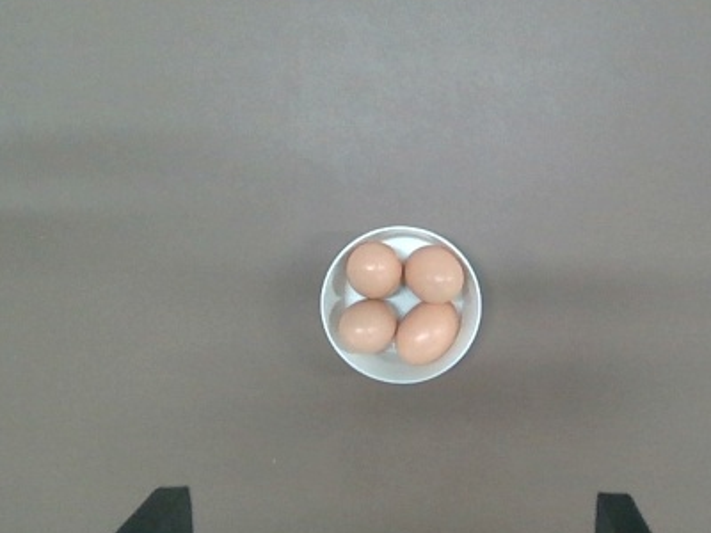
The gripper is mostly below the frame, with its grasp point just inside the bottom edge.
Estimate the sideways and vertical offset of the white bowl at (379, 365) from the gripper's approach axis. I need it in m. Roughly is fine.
left 0.04 meters, down 0.06 meters
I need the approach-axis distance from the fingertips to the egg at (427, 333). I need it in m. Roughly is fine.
0.35 meters
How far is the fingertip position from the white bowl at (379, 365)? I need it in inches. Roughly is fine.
14 inches
